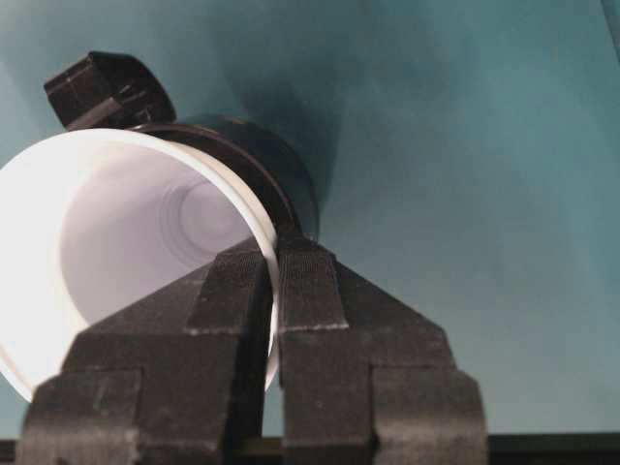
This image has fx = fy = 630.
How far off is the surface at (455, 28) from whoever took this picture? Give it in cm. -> 22.1 cm
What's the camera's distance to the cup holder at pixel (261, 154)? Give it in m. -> 0.189 m
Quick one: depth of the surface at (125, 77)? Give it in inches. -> 7.4 in
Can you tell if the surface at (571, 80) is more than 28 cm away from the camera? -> no
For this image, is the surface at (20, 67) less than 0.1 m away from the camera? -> no
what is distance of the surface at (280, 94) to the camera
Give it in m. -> 0.233 m
